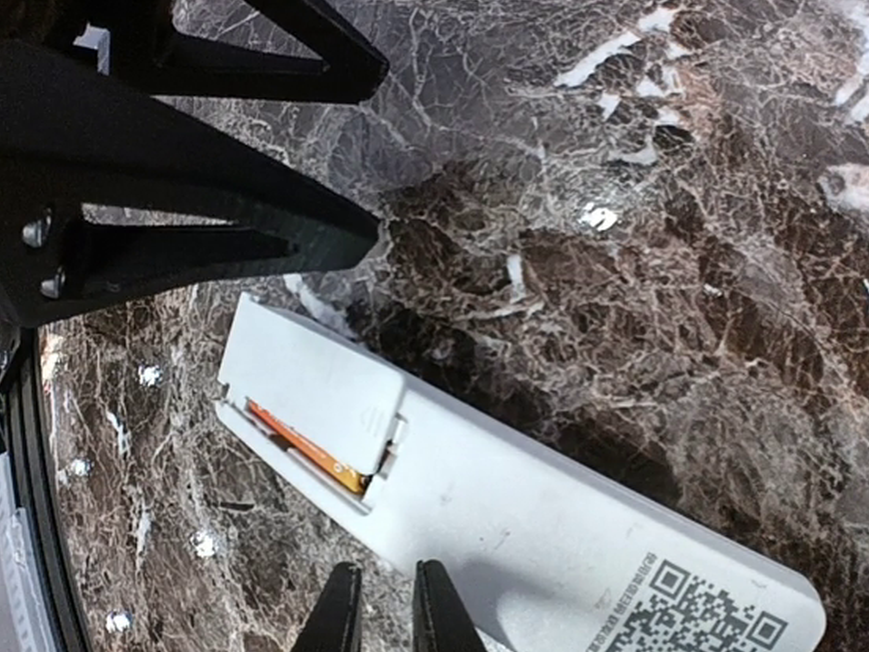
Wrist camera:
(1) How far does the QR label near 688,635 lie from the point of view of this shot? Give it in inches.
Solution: approximately 2.6 inches
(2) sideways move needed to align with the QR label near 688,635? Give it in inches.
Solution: right: 1.9 inches
